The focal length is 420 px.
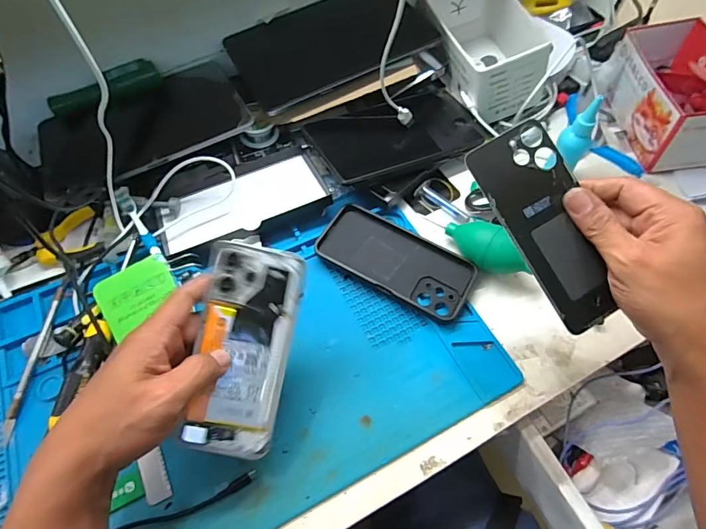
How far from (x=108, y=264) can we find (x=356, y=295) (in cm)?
27.0

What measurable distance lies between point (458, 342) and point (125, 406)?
0.30m

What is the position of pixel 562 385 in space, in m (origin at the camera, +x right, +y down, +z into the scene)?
(0.205, 0.119, 0.408)

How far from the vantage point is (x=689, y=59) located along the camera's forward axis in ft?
1.86

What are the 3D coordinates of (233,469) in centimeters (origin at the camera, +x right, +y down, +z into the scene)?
(-10.8, 18.4, 37.3)

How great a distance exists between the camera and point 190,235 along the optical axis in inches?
19.57

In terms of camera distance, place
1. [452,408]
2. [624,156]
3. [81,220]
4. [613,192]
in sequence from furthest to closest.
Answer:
1. [624,156]
2. [81,220]
3. [452,408]
4. [613,192]

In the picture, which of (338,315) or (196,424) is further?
(338,315)

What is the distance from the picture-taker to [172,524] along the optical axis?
1.140 ft

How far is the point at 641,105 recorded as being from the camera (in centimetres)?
53.1

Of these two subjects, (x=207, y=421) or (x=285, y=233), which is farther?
(x=285, y=233)

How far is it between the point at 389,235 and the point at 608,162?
321mm

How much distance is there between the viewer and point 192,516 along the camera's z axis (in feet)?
1.15

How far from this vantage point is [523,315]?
44.5cm

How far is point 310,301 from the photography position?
1.484 ft

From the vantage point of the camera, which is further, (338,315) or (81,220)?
(81,220)

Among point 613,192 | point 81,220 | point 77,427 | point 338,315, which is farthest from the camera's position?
point 81,220

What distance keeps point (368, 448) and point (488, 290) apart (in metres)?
0.21

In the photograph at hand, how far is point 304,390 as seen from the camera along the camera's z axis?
40.4cm

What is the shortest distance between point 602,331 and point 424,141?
1.216ft

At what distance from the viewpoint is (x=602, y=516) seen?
0.43 metres

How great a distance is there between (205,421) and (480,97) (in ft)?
1.60

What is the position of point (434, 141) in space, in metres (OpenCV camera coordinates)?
(0.126, -0.191, 0.646)
